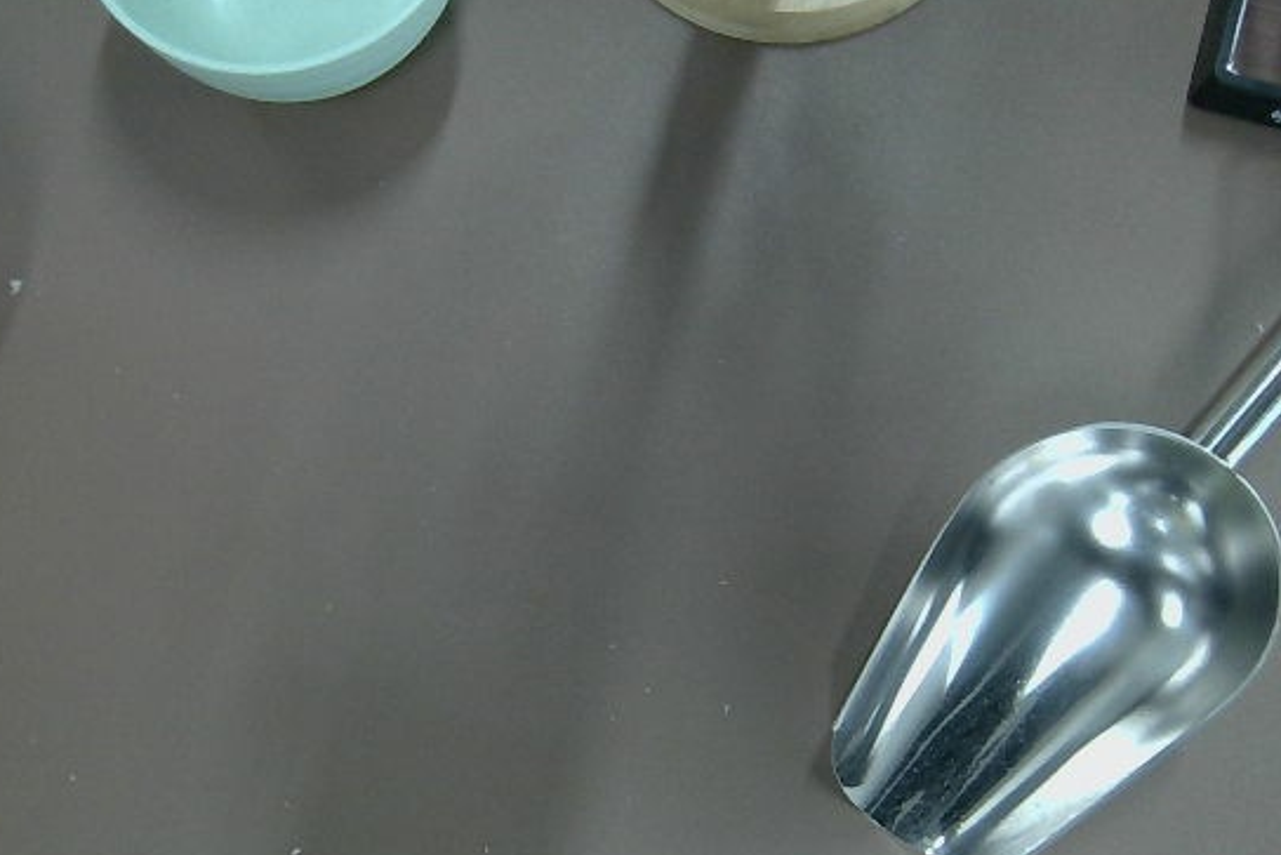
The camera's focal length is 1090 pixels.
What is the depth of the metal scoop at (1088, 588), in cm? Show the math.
Physical size: about 9.7 cm
Edges: (993, 468), (1197, 724)
Size in the image = sqrt((1197 - 993)^2 + (724 - 468)^2) = 327 px
Distance = focal length * physical size / size in the image = 1090 * 9.7 / 327 = 32.3 cm
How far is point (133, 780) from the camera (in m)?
0.38
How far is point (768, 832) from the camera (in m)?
0.36
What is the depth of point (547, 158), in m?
0.40
